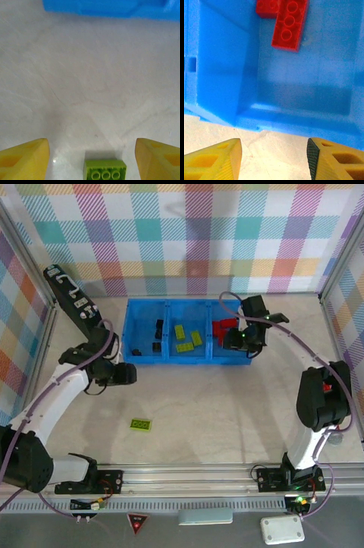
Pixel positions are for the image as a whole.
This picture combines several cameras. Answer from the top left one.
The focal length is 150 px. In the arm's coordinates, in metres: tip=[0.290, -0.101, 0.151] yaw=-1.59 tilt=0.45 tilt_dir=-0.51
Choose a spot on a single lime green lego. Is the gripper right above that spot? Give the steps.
Single lime green lego: pixel (105, 169)
Spot straight below the gripper: (71, 109)
Error right in the image ≈ 0.048 m
Error up in the image ≈ -0.093 m
Image right, in the arm's axes = (cos(yaw), sin(yaw)) = (cos(-1.59), sin(-1.59)) = (-0.019, -1.000)
Image up, in the arm's axes = (-sin(yaw), cos(yaw)) = (1.000, -0.019)
Move = error right × image right + error up × image up = 0.048 × (-0.019, -1.000) + (-0.093) × (1.000, -0.019) = (-0.094, -0.046) m
New position = tip + move = (0.290, -0.101) + (-0.094, -0.046) = (0.196, -0.147) m
Length of the move = √((-0.094)² + (-0.046)²) = 0.105 m
Lined up (within 0.02 m)? 0.105 ≥ 0.02, so no
